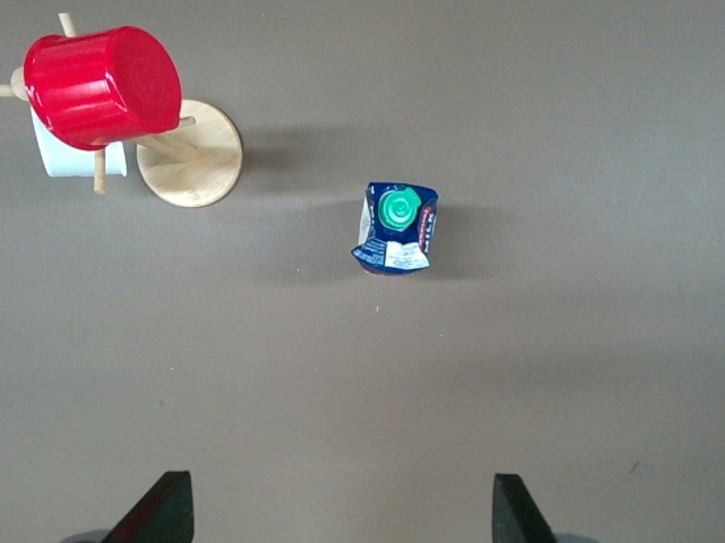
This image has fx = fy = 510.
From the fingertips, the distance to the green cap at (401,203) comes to 308 mm.
